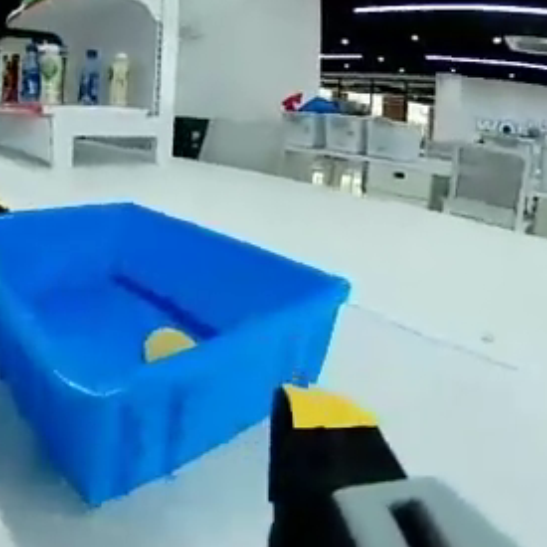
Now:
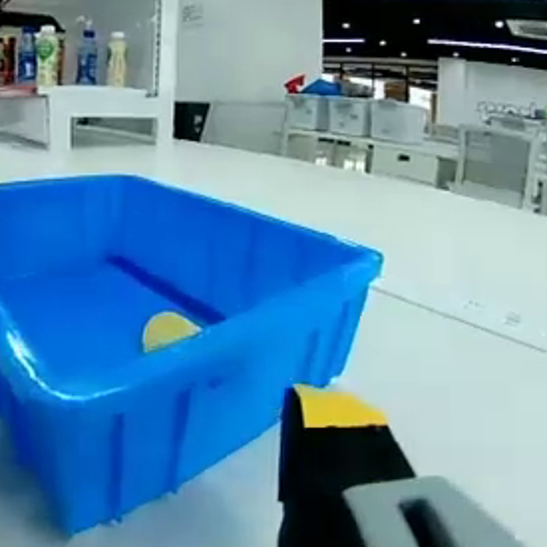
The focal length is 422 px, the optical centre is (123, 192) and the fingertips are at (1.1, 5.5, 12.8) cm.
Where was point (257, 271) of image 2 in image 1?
[245, 293]
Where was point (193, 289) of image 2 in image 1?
[190, 307]
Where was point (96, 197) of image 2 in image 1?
[102, 223]
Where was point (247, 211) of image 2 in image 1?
[238, 241]
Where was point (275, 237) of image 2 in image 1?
[261, 264]
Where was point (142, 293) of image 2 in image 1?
[145, 309]
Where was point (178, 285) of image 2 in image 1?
[176, 303]
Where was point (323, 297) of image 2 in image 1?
[300, 317]
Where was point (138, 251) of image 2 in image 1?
[140, 272]
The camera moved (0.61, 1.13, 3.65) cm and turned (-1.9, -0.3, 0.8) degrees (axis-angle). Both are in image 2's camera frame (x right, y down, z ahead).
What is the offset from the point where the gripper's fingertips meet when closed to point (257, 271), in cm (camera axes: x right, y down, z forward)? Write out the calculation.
In image 1: (245, 293)
Lens distortion: small
With the camera's turn undone = (245, 293) rotated by (1.9, 0.3, -0.8) degrees = (248, 277)
Disparity in x = 248 - 257 = -9 px, too small to triangulate
Estimated depth ~ 23.0 cm
Right of the camera ~ 7.6 cm
Down from the camera ~ 4.5 cm
From the fingertips = (right, down, depth) - fingertips = (7.6, 4.5, 23.0) - (1.1, 5.5, 12.8) = (6.5, -1.0, 10.2) cm
Between the fingers? no
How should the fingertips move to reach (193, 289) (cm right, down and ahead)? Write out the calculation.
In image 1: (190, 307)
Lens distortion: small
With the camera's turn undone = (190, 307) rotated by (1.9, 0.3, -0.8) degrees = (193, 291)
Disparity in y = 291 - 289 = 2 px, too small to triangulate
Estimated depth ~ 27.6 cm
Right of the camera ~ 4.7 cm
Down from the camera ~ 6.5 cm
From the fingertips = (right, down, depth) - fingertips = (4.7, 6.5, 27.6) - (1.1, 5.5, 12.8) = (3.6, 1.0, 14.8) cm
Between the fingers? no
